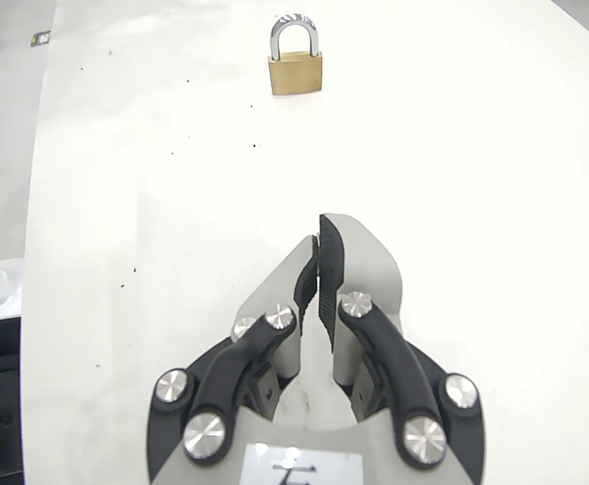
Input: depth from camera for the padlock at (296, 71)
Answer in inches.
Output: around 9.5 inches
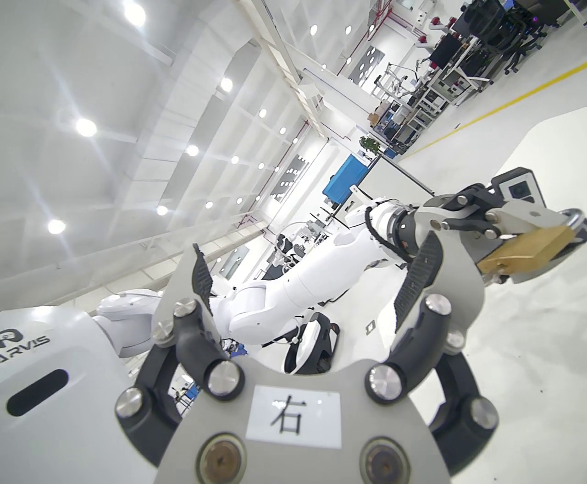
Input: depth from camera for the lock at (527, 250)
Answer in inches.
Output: around 4.6 inches
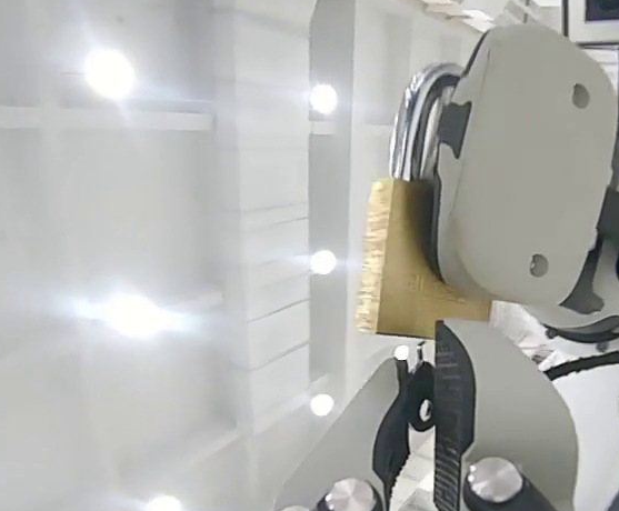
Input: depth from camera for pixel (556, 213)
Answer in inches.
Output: around 4.7 inches
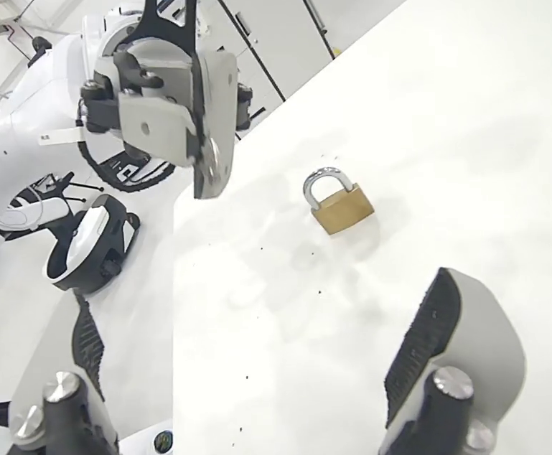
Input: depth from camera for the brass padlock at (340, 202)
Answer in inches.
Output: around 11.7 inches
